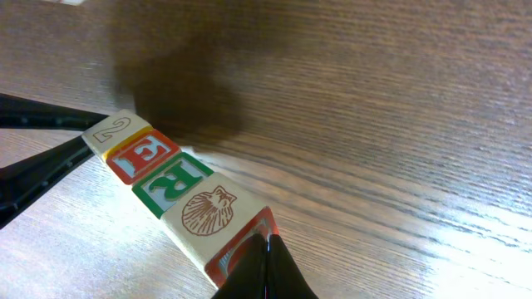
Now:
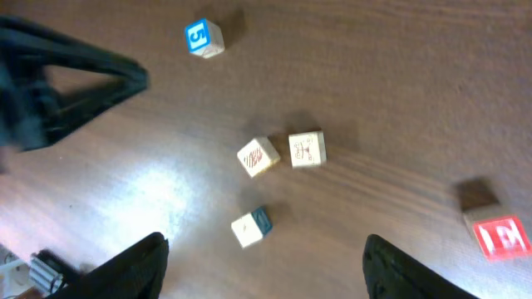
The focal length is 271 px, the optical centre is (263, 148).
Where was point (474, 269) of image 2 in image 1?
out of view
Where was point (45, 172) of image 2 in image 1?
out of view
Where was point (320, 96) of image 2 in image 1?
[311, 63]
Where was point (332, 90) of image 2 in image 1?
[336, 46]
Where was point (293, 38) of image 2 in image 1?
out of view
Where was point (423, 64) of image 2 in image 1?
out of view
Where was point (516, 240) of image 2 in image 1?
out of view
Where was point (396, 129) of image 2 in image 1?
[494, 126]
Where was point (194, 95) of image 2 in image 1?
[80, 80]
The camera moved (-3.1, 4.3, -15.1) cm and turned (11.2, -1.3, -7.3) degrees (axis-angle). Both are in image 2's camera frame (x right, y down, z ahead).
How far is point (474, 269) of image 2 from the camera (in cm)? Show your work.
In image 1: out of view, so can't triangulate
Depth ≈ 24.3 cm
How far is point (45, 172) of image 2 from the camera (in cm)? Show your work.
In image 1: out of view, so can't triangulate
Depth ≈ 50.0 cm
